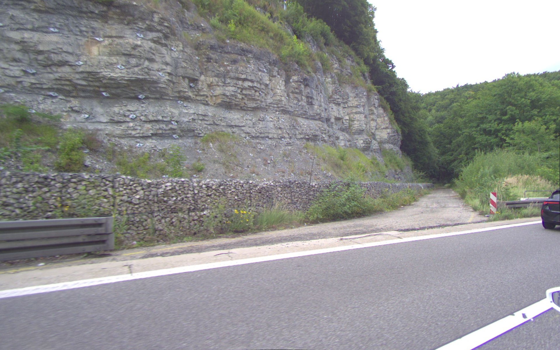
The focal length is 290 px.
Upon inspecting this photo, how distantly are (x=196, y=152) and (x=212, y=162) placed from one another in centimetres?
97

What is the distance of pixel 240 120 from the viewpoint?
64.7 ft

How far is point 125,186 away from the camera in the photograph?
23.4 ft

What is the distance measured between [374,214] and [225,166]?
27.2ft

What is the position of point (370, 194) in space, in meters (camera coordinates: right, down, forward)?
(5.15, 0.97, 16.73)

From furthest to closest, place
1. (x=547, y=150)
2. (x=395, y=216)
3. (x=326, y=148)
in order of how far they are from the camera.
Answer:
(x=547, y=150) → (x=326, y=148) → (x=395, y=216)

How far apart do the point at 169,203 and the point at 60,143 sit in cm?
755

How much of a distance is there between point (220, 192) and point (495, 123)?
2151 inches

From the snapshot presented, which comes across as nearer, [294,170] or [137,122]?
[137,122]

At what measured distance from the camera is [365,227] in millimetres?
9753

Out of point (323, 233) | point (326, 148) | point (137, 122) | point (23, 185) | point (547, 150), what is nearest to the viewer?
point (23, 185)

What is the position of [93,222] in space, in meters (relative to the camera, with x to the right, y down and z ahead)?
(-3.60, 0.84, 5.48)

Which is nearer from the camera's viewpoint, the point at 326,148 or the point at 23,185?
the point at 23,185

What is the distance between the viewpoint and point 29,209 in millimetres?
5746

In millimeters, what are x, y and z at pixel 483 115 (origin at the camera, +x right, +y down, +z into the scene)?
(33599, -9979, 48012)

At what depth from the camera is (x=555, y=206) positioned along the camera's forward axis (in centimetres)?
845

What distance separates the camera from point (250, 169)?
1694cm

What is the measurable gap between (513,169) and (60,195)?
30.8 metres

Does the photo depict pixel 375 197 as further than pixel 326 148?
No

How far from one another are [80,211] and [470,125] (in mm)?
62175

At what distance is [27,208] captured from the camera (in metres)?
5.91

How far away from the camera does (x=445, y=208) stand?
17.5 metres

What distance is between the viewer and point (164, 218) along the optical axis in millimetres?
7555
